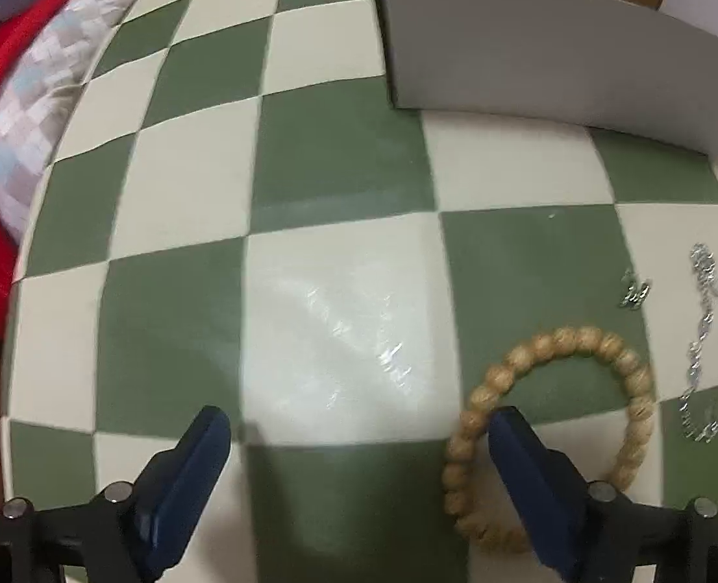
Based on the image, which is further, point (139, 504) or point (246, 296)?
point (246, 296)

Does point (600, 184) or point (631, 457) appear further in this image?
point (600, 184)

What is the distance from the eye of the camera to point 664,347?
117 millimetres

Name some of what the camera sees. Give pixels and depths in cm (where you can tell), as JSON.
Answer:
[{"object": "thin silver chain", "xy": [709, 346]}, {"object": "open cardboard box", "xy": [550, 30], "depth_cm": 10.6}, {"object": "green-and-cream checkered table", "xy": [341, 172], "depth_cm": 15.6}, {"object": "wooden bead bracelet", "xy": [553, 415]}]

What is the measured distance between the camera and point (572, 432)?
4.51 inches

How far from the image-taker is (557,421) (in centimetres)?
11.6

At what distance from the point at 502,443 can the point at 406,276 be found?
6.6 cm

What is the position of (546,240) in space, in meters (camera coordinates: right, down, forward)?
(0.070, -0.019, 0.136)

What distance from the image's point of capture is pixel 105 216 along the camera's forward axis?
0.170 m

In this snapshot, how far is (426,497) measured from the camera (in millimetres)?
116

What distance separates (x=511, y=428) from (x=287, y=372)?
0.076 m

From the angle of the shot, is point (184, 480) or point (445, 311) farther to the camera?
point (445, 311)

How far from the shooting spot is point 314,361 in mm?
134

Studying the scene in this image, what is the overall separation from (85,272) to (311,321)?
12.2 cm

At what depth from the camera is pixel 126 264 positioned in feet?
0.521

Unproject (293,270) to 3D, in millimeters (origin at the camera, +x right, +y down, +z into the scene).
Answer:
(-24, -8, 146)

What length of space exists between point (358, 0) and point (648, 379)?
0.247m

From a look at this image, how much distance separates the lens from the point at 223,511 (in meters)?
0.122
